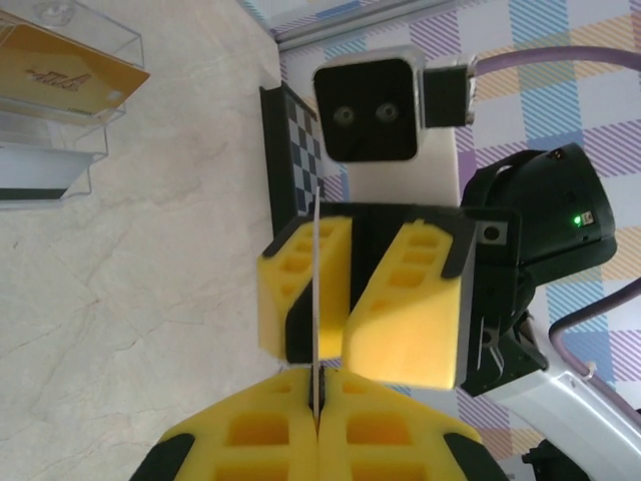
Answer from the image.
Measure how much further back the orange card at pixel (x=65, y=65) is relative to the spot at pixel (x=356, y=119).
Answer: 0.047 m
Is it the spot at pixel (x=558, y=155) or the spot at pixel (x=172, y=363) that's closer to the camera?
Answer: the spot at pixel (x=558, y=155)
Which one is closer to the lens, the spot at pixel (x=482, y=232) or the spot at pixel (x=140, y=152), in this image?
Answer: the spot at pixel (x=482, y=232)
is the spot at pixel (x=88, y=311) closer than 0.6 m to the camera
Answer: yes
